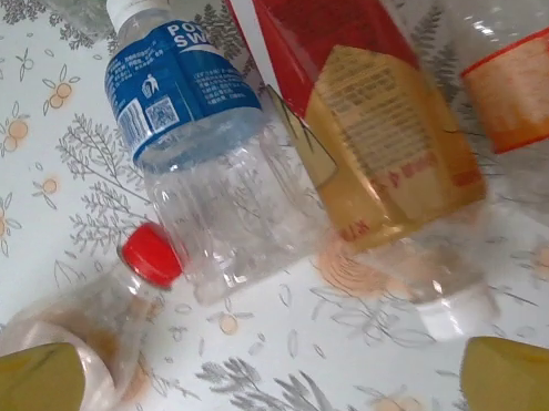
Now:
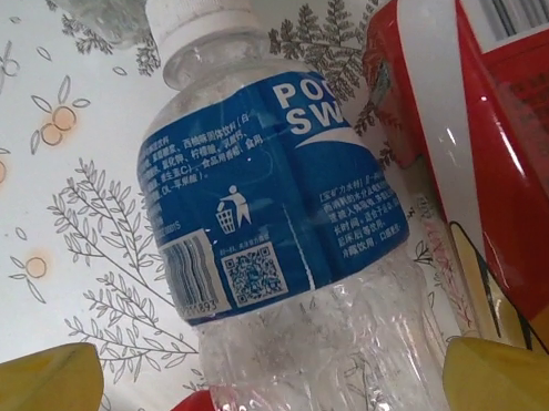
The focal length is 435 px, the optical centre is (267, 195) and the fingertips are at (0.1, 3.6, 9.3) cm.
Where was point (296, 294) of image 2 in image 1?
[184, 123]
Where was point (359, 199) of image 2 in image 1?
[217, 79]
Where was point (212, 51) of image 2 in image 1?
[143, 21]
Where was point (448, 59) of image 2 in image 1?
[247, 1]
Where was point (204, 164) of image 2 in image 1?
[136, 68]
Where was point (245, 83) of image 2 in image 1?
[154, 27]
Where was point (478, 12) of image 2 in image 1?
out of view
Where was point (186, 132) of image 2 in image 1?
[126, 54]
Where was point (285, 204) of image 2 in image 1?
[175, 80]
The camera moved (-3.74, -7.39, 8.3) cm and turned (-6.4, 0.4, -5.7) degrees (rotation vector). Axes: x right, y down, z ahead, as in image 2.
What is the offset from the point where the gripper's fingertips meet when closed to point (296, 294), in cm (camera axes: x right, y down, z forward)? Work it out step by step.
Match in image 1: (184, 123)
Lens distortion: small
Corrected for the turn = (184, 123) rotated by (6.4, -0.4, 5.7) degrees = (189, 64)
Disparity in y = 64 - 294 = -230 px
Pixels from centre = 64 - 195 = -131 px
Depth = (focal length · move down - pixels from centre · move ahead) / disparity = (435 · (-7.39) - (-131) · 8.3) / (-230) = (-3214.65 - (-1087.3)) / (-230) = -2127.35 / (-230) = 9.2 cm
Right of the camera = (x - centre x) · depth / focal length = (296 - 267) · 9.2 / 435 = 0.6 cm
Down from the camera = (y - centre y) · depth / focal length = (294 - 195) · 9.2 / 435 = 2.1 cm
Offset = (right, down, depth) - fingertips = (0.6, 2.1, 9.2) - (0.1, 3.6, 9.3) = (0.5, -1.5, -0.1) cm
Is that point where the fingertips would close? maybe
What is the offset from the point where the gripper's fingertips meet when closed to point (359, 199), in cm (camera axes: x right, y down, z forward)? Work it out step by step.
Match in image 1: (217, 79)
Lens distortion: small
Corrected for the turn = (217, 79) rotated by (6.4, -0.4, 5.7) degrees = (227, 20)
Disparity in y = 20 - 199 = -179 px
Pixels from centre = 20 - 195 = -175 px
Depth = (focal length · move down - pixels from centre · move ahead) / disparity = (435 · (-7.39) - (-175) · 8.3) / (-179) = (-3214.65 - (-1452.5)) / (-179) = -1762.15 / (-179) = 9.8 cm
Right of the camera = (x - centre x) · depth / focal length = (359 - 267) · 9.8 / 435 = 2.1 cm
Down from the camera = (y - centre y) · depth / focal length = (199 - 195) · 9.8 / 435 = 0.1 cm
Offset = (right, down, depth) - fingertips = (2.1, 0.1, 9.8) - (0.1, 3.6, 9.3) = (2.0, -3.5, 0.5) cm
Is that point where the fingertips would close? no
